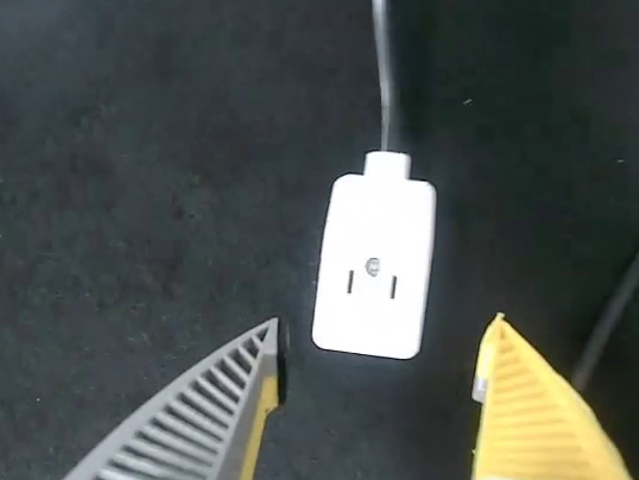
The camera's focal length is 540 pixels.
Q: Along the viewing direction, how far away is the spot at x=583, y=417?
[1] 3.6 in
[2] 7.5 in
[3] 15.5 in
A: [1]
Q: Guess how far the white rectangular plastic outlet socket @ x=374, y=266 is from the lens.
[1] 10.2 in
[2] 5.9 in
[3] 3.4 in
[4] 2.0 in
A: [2]
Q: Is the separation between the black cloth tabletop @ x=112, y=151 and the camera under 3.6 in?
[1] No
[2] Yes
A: [1]
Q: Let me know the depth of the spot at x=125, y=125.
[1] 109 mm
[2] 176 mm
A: [2]
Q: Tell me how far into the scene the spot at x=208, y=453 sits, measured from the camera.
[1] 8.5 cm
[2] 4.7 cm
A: [1]
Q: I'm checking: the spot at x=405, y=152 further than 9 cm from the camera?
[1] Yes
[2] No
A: [1]
